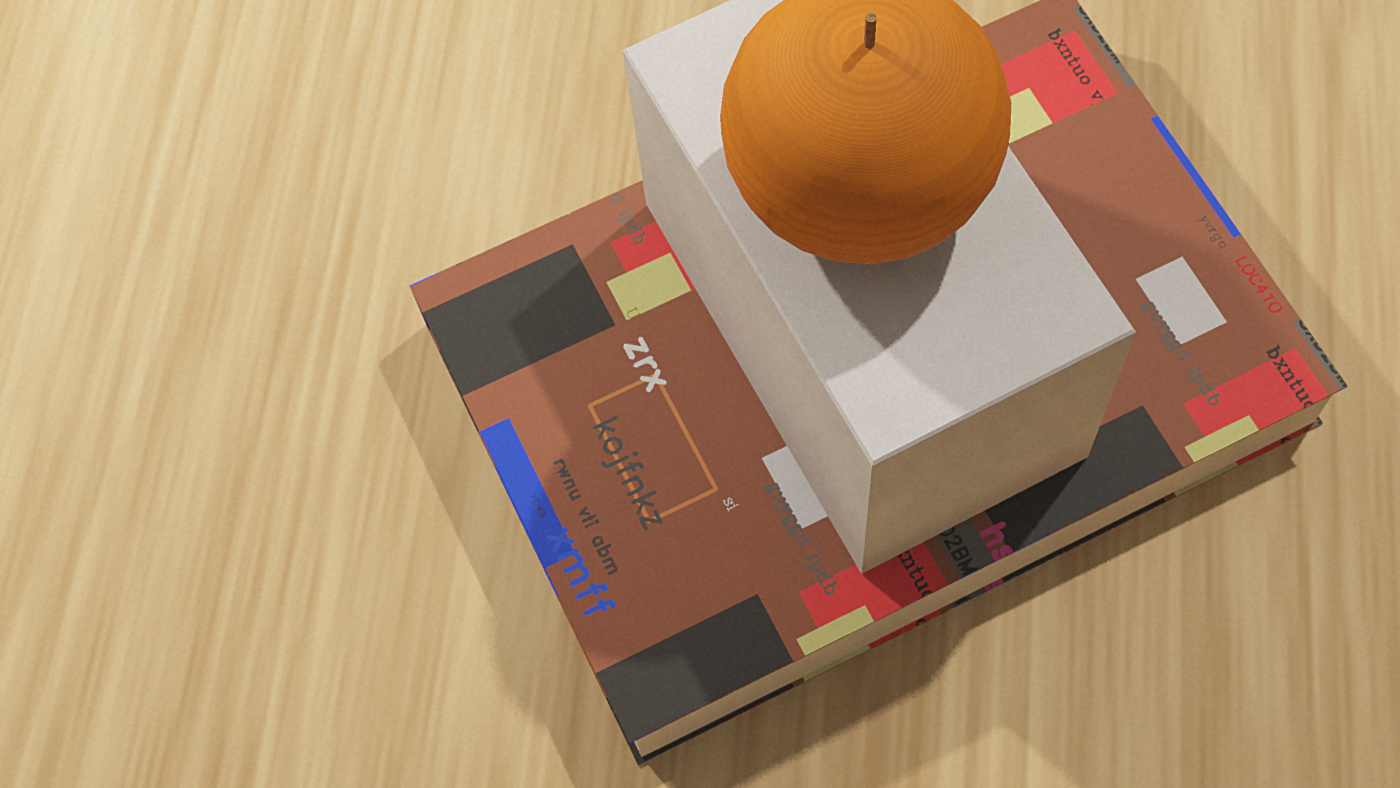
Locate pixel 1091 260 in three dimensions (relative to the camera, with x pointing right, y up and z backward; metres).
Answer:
(0.116, 0.040, -0.557)

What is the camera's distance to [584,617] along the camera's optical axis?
0.521m

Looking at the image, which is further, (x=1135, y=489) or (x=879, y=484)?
(x=1135, y=489)

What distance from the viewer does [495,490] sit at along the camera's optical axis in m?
0.568

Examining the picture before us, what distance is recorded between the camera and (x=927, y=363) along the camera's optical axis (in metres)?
0.453

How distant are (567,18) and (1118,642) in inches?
10.86

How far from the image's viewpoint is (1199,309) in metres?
0.549

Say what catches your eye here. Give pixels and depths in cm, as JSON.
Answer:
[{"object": "box", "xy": [885, 346], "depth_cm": 45.6}]

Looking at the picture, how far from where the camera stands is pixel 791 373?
48.3 centimetres

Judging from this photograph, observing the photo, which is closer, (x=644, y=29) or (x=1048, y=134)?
(x=1048, y=134)

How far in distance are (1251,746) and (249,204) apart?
1.159ft

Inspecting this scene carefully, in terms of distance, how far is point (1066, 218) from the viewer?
0.563m

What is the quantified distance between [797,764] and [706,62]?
19.8 centimetres

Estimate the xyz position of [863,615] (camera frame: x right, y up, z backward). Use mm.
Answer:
(45, -61, -517)

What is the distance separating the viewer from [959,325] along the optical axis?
0.457 m

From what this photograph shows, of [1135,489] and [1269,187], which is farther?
[1269,187]

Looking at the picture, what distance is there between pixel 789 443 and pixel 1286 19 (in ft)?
0.773

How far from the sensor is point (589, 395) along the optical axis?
1.795ft
